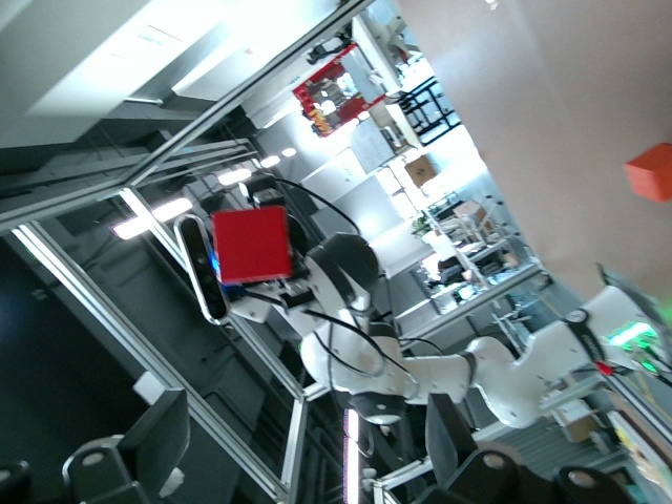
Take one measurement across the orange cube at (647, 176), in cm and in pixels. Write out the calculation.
Physical size ~ 6.1 cm
Endpoints: (647, 150), (647, 198)
Size in pixels = 198 - 150 = 48 px
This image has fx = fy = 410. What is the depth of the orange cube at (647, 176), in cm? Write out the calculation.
Depth = focal length * physical size / size in pixels = 410 * 6.1 / 48 = 52.1 cm
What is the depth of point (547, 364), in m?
0.871
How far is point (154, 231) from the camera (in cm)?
164.2
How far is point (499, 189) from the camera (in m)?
1.488
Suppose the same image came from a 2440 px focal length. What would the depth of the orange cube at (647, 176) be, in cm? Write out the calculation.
Depth = focal length * physical size / size in pixels = 2440 * 6.1 / 48 = 310.1 cm
